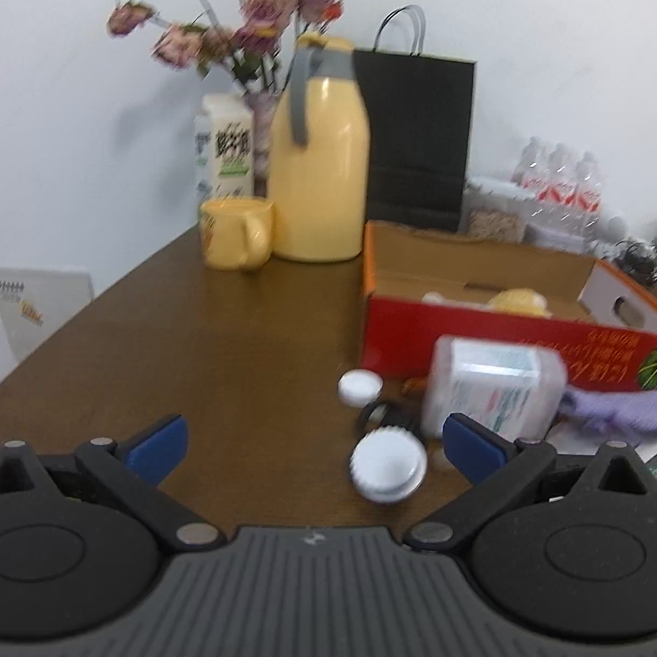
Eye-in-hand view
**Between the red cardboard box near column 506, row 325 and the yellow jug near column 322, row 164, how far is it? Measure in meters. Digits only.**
0.328

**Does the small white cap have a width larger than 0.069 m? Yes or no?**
no

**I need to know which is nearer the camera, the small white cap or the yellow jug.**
small white cap

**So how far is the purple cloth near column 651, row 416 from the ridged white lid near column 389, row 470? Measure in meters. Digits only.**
0.154

